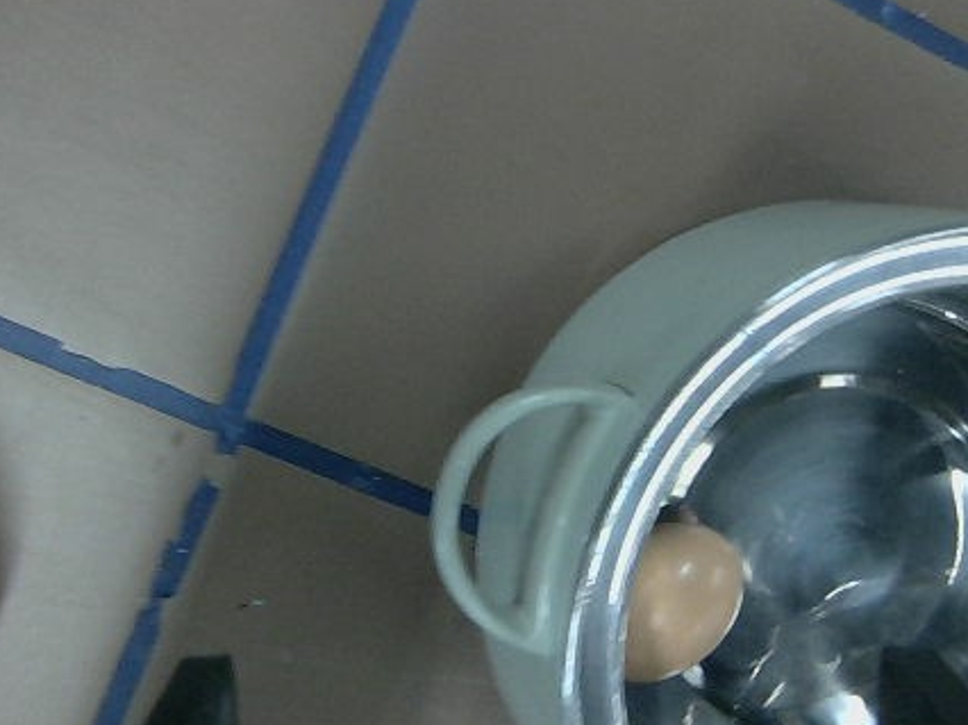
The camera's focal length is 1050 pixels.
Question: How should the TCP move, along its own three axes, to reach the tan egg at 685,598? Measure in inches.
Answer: 2.1in to the right, then 2.1in down, then 6.3in forward

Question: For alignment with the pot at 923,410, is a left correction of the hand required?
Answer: no

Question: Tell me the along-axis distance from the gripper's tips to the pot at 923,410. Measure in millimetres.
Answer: 211mm

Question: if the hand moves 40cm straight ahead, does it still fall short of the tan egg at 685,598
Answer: no

